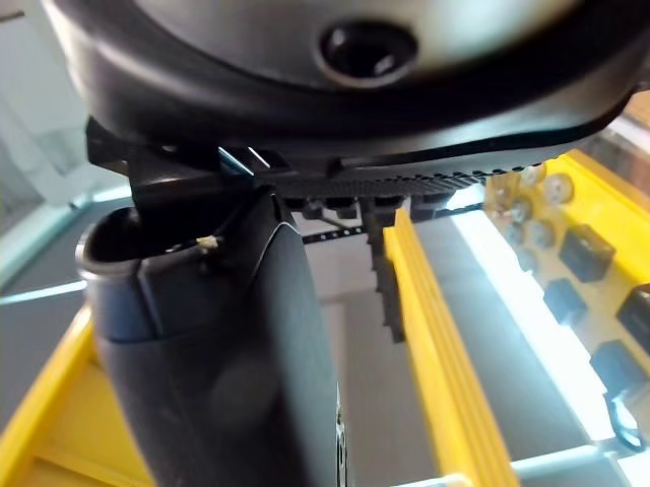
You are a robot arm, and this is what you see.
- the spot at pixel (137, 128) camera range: 0.061 meters
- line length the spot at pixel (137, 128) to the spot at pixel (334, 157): 0.040 meters
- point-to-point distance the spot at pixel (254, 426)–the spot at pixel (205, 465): 0.013 meters
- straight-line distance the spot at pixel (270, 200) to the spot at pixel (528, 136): 0.060 meters
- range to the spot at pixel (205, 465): 0.067 meters
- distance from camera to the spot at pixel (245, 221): 0.067 meters
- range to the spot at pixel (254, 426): 0.068 meters
